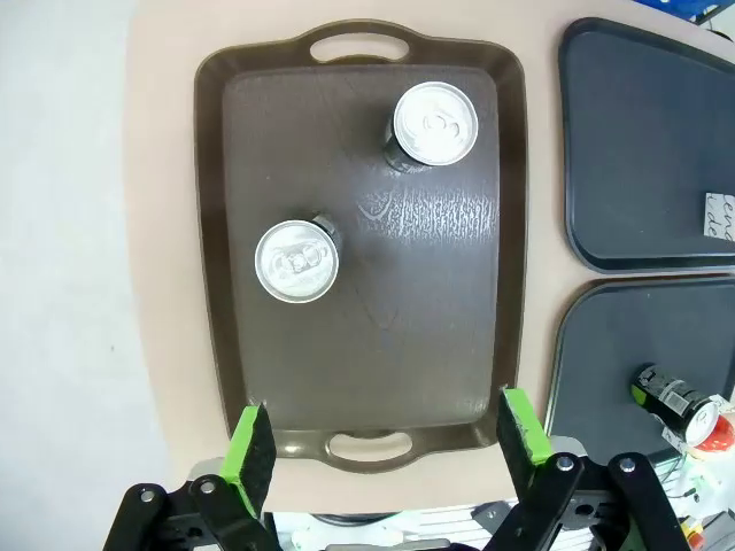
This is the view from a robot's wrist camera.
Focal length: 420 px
Which of the brown tray at (357, 346) and the Pepsi can at (435, 125) is at the greater distance from the camera?
=> The brown tray.
Camera-to-grey-patterned can at (296, 260) range?
=> 25.2 cm.
i need the depth for the spot at (685, 160)
=> 35.5 cm.
Report the point-to-point distance between the Pepsi can at (435, 125) and the grey-patterned can at (296, 260).
=> 11.7 cm.
So how far is the spot at (291, 424) from the brown tray at (357, 346)?
=> 11.4 cm.
Does the spot at (291, 424) appear closer to the camera than the spot at (486, 145) in this picture? Reply YES or NO.
=> NO.
The spot at (556, 341) — depth?
=> 39.8 cm.
